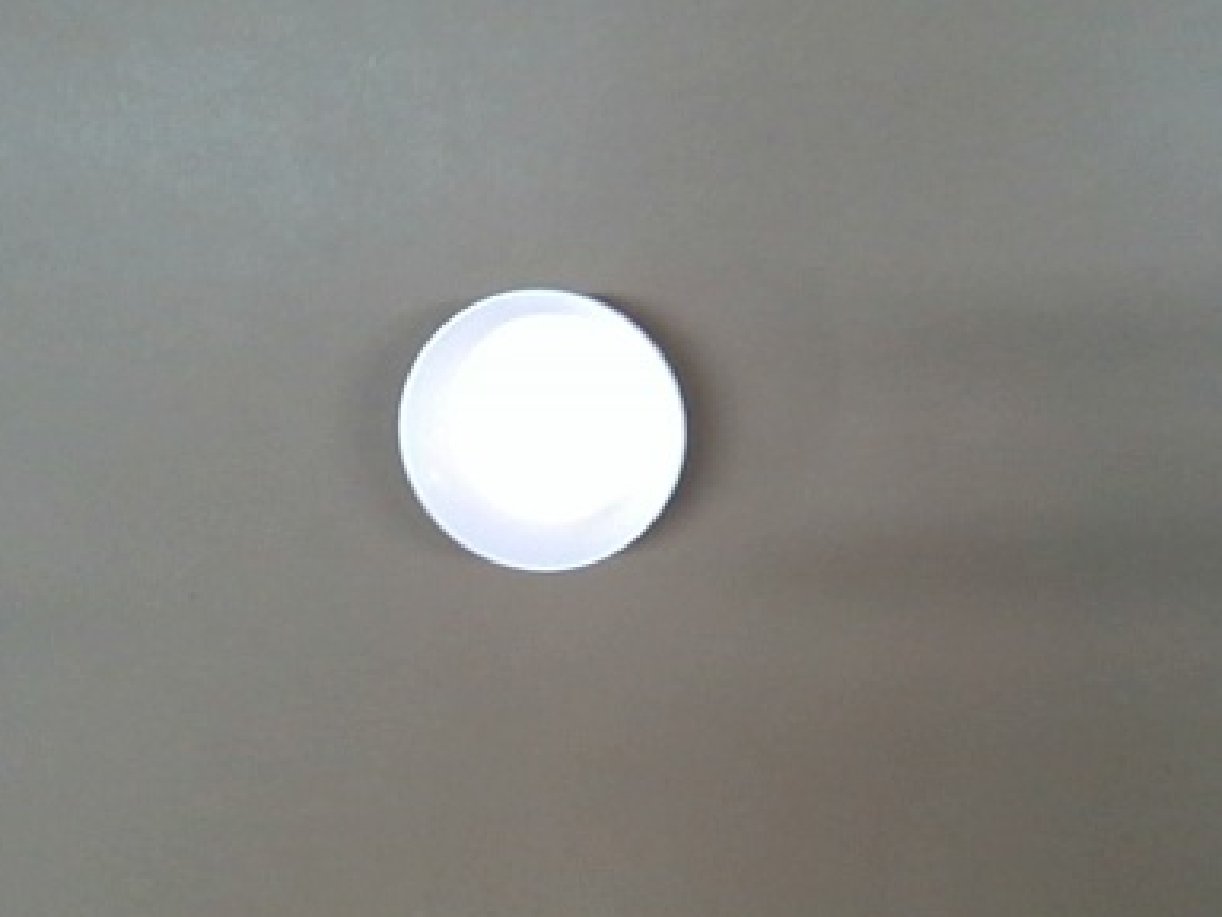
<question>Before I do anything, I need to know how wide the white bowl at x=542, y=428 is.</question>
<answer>roughly 5.0 inches</answer>
